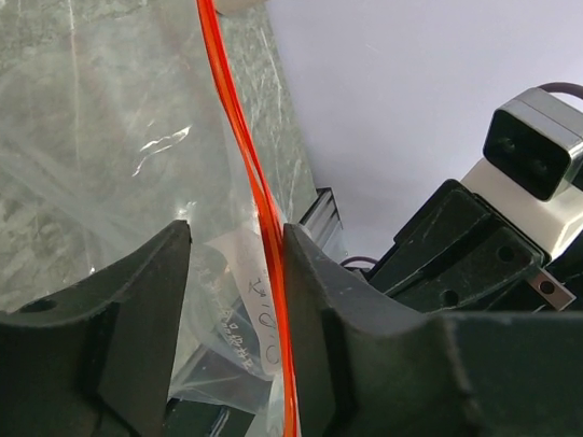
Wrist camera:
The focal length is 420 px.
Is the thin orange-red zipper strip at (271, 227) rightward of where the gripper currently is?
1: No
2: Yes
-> 2
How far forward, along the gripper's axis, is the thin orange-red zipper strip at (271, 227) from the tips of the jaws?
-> 0.6 cm
